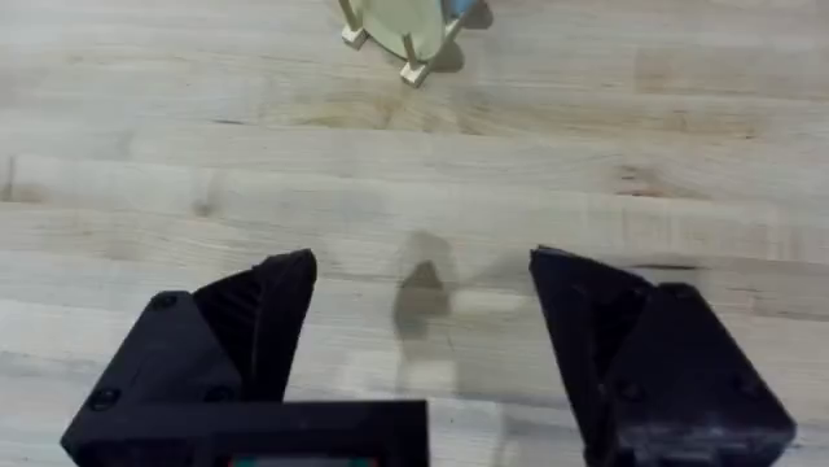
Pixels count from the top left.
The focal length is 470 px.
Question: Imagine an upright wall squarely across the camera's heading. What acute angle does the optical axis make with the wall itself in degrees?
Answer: 9°

